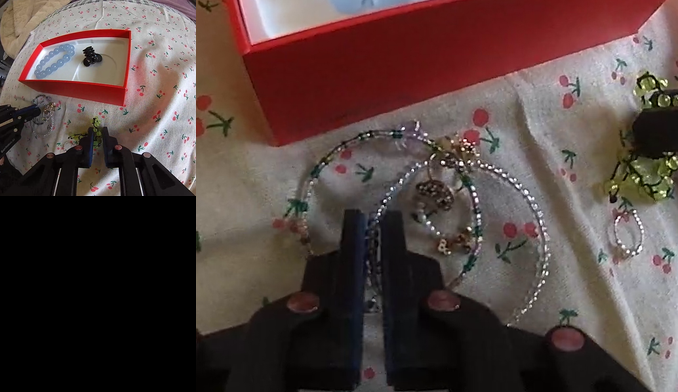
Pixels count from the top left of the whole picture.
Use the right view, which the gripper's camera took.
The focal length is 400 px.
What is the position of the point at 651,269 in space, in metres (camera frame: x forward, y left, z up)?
(0.148, -0.088, -0.033)

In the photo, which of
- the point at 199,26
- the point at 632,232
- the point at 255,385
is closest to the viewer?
the point at 255,385

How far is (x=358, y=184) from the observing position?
12.9 centimetres

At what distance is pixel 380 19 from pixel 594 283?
0.117 metres

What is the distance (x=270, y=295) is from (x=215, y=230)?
0.084 feet

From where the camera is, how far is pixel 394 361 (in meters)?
0.075

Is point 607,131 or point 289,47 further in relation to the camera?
point 607,131

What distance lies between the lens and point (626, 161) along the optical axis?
0.159 m

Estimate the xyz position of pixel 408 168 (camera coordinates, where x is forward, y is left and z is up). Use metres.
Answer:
(0.135, 0.010, 0.009)

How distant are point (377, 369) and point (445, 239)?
0.047 meters

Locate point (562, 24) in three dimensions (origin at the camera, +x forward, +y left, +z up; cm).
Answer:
(12.6, -4.5, 5.7)

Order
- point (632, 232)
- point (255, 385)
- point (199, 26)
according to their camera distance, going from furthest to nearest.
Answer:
point (632, 232) → point (199, 26) → point (255, 385)

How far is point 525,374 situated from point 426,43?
0.271 ft

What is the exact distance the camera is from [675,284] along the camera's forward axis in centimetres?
14.8

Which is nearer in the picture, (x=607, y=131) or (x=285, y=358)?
(x=285, y=358)

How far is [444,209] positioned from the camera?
0.136 meters

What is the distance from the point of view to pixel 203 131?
0.110 meters

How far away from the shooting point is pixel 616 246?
0.147 metres

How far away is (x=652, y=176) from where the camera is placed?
0.157 m

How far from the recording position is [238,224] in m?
0.110

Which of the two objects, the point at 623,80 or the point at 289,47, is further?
the point at 623,80

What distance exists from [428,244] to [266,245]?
51 mm
